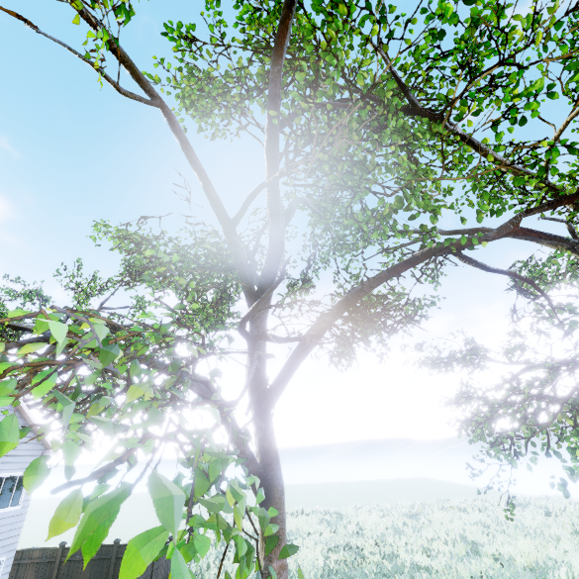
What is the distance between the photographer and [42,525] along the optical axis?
36.7 meters

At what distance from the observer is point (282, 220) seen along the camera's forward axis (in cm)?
779

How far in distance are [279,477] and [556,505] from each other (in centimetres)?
3549

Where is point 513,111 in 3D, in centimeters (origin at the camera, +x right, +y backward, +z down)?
(295, -410, -235)

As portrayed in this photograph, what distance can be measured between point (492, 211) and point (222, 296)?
7322 mm

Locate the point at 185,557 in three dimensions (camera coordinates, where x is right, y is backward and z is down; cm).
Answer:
(-59, -185, 153)

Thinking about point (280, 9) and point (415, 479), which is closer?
point (280, 9)

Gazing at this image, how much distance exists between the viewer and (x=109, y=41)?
5.36m

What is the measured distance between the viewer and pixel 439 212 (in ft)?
14.6

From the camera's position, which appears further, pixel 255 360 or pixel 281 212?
pixel 281 212

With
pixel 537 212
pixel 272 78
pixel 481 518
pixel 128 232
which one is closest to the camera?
pixel 537 212

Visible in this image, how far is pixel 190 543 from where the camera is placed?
1917mm

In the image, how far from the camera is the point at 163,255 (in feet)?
10.6

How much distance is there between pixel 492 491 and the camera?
43714mm

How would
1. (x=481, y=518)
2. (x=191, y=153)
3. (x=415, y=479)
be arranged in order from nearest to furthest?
(x=191, y=153) → (x=481, y=518) → (x=415, y=479)

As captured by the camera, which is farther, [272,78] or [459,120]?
[272,78]

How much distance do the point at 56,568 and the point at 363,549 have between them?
16278mm

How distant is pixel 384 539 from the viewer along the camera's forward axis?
21277 mm

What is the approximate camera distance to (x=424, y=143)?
7.65 m

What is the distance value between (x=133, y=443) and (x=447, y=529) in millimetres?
30647

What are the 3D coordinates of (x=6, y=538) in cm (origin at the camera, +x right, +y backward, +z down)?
(-1169, -1343, 1029)

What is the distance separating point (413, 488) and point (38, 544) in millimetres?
48898

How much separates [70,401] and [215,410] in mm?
575
